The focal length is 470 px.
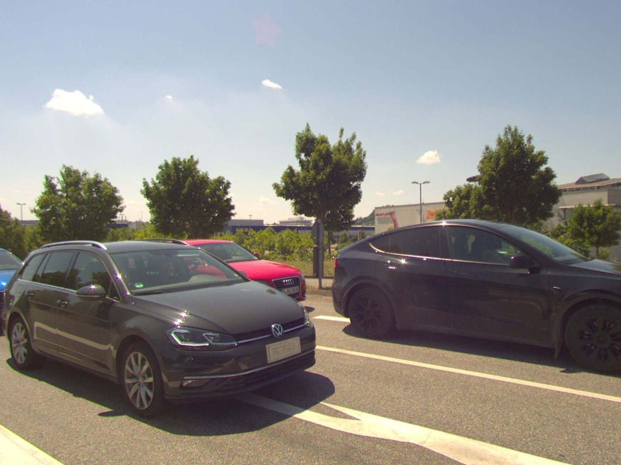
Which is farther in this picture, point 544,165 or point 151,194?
point 151,194

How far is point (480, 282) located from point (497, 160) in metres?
24.4

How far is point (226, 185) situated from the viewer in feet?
130

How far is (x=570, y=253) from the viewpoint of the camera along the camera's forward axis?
626cm

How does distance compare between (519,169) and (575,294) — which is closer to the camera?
(575,294)

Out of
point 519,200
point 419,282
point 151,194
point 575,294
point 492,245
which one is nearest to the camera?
point 575,294

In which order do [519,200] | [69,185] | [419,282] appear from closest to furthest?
[419,282] → [519,200] → [69,185]

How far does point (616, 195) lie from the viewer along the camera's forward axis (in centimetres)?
7335

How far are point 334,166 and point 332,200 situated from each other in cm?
204

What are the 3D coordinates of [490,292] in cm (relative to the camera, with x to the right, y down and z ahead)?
(210, 69, 531)

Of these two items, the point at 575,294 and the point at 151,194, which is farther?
the point at 151,194

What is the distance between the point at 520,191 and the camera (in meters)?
27.5

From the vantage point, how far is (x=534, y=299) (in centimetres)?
503

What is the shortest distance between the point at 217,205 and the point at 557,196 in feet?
81.3

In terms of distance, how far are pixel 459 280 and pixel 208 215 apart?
111 feet

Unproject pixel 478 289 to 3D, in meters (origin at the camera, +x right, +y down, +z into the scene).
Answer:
(2.01, 0.66, 5.44)

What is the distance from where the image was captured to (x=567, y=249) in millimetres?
6263

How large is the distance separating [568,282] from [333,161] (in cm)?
2266

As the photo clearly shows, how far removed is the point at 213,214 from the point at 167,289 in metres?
33.2

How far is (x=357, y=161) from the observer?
29.5m

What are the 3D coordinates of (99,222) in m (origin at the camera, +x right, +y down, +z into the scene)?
(-18.26, -0.84, 41.59)

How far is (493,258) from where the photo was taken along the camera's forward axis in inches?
253

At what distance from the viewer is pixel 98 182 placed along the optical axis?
4233 cm
